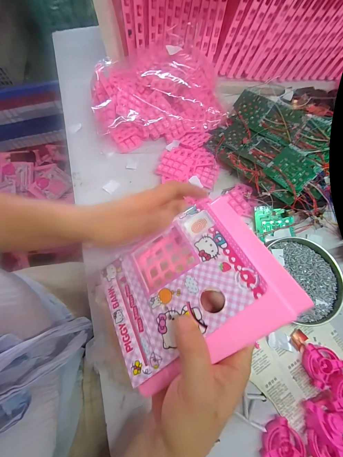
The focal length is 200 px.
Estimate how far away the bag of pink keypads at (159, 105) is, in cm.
40.6
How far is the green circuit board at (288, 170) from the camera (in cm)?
35.3
